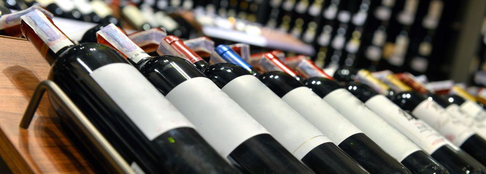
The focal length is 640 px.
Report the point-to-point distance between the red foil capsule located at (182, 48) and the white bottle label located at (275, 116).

6 inches

